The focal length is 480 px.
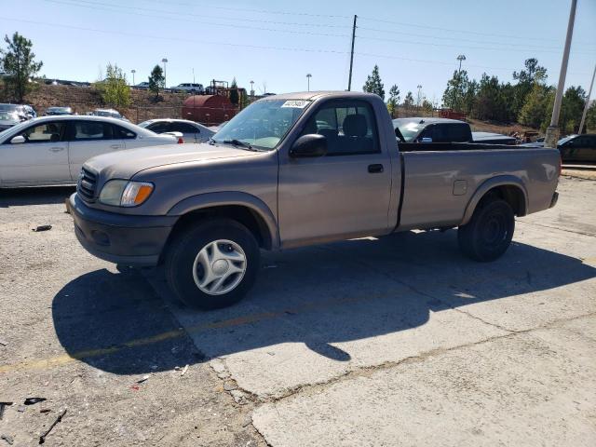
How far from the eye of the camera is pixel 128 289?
4.68 metres

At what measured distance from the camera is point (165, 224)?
388 cm

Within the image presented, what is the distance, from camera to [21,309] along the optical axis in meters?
4.15

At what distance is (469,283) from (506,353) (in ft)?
5.45

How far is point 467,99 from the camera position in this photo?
6178 cm

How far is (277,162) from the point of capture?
4.31m

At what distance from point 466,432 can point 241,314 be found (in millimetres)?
2111

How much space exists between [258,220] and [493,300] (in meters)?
2.47

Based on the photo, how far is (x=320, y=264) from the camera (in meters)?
5.81

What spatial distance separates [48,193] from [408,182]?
7.80m

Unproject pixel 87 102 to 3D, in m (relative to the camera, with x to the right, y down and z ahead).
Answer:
(-24.75, -14.15, 56.66)

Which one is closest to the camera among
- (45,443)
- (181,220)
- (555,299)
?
(45,443)

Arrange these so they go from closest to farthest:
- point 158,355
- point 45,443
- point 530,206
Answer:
1. point 45,443
2. point 158,355
3. point 530,206

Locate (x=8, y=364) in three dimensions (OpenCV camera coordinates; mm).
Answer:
(-1965, 959, 3281)

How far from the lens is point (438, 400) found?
304cm

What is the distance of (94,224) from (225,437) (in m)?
2.19

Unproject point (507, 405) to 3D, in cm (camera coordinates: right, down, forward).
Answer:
(131, 114, 302)

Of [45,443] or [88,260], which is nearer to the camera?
[45,443]

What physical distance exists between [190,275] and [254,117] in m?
1.91

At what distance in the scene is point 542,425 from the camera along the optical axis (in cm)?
284

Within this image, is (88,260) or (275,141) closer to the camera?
(275,141)

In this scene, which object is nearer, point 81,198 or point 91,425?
point 91,425

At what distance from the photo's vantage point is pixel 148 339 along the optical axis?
371cm
